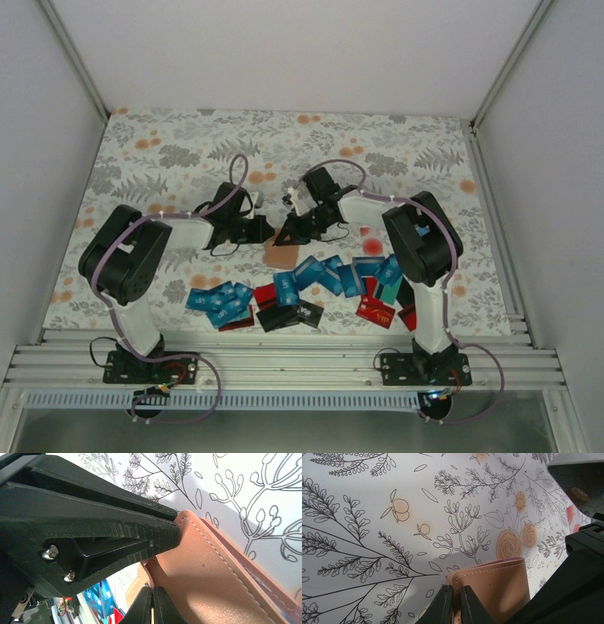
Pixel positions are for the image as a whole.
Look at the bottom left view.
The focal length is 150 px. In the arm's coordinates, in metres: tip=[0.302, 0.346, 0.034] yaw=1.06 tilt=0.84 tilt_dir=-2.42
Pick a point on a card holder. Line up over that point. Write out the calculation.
Card holder: pixel (220, 588)
Where the gripper would land: (179, 582)
Offset right in the image ≈ 0.037 m
Offset up in the image ≈ 0.016 m (measured in the arm's xy plane; from this camera angle, the point appears below the landing spot)
Image right, in the arm's axes = (cos(yaw), sin(yaw)) = (cos(1.06), sin(1.06)) = (0.489, 0.872)
Image up, in the arm's axes = (-sin(yaw), cos(yaw)) = (-0.872, 0.489)
Move = offset right × image right + offset up × image up = 0.037 × (0.489, 0.872) + 0.016 × (-0.872, 0.489) = (0.004, 0.040) m
Target = tip + move = (0.302, 0.346) + (0.004, 0.040) = (0.306, 0.386) m
Distance to move = √(0.004² + 0.040²) = 0.040 m
Lined up before the move (within 0.02 m)? 0.040 ≥ 0.02, so no
